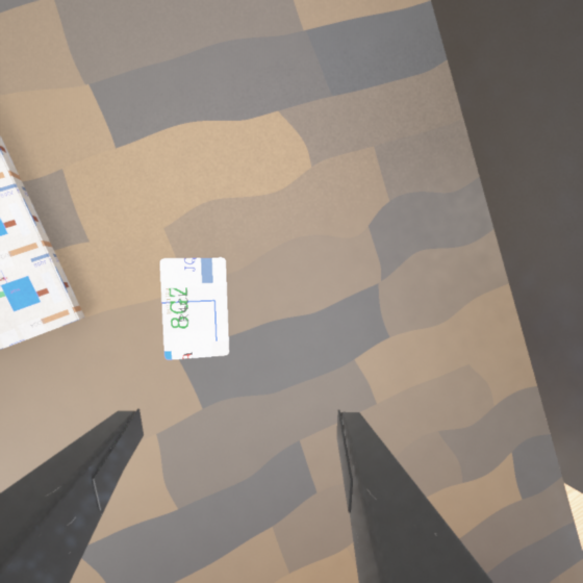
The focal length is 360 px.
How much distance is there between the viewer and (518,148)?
0.534m

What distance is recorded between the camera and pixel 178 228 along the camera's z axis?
1.001 feet

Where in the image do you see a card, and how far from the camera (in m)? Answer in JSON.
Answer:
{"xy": [194, 307], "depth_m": 0.310}

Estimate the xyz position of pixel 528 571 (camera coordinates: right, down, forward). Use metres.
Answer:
(0.271, 0.320, 0.412)

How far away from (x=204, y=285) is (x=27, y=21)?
239 mm

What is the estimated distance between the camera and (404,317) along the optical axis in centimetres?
35.9

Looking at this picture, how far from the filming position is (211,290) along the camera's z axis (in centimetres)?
31.3

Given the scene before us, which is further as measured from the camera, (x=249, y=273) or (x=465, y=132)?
(x=465, y=132)

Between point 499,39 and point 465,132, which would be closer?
point 465,132

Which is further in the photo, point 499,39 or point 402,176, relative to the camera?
point 499,39

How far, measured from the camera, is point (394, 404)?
36.1cm

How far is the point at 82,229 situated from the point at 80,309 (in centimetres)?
6.4

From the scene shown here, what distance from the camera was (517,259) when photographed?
609 millimetres

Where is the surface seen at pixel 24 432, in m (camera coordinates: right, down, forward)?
(-0.212, 0.112, 0.286)

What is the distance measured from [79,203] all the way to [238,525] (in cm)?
31.2

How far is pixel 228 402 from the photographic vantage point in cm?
32.2

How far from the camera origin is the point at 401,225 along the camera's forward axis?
0.353 meters

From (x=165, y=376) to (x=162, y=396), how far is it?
0.017 m
